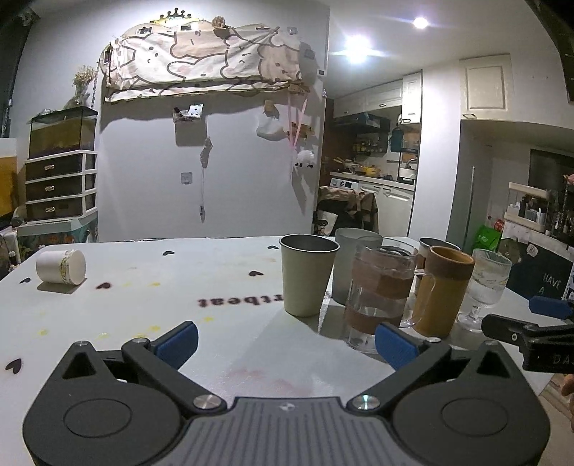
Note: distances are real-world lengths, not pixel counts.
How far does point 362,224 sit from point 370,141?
6.943 ft

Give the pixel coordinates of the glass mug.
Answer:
(380,292)

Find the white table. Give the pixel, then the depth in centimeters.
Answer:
[222, 333], 31.2 centimeters

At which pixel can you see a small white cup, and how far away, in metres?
(60, 267), 0.339 metres

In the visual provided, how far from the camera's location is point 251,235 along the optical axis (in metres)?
1.347

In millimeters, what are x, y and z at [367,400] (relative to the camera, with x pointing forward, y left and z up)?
(57, -21, -42)

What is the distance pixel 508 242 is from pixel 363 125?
2165 mm

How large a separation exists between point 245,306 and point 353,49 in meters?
2.194

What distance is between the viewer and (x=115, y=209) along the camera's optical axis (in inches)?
43.41

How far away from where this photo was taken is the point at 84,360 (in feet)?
0.216

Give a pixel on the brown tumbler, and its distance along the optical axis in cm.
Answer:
[440,290], 30.7 cm

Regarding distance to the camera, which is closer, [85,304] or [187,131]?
[85,304]

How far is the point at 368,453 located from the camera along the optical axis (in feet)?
0.128

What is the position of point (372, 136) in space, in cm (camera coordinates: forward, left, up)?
(321.8, -109.5, 126.9)

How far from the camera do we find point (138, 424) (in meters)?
0.042

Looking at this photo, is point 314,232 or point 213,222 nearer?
point 213,222

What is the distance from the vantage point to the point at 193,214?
123.8 centimetres

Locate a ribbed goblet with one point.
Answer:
[486, 286]

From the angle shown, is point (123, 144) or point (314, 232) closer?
point (123, 144)

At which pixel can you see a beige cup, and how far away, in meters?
(307, 274), 0.341 meters

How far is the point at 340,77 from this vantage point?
248.2 centimetres

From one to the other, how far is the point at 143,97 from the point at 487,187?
238.7cm

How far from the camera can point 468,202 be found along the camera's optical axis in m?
1.672
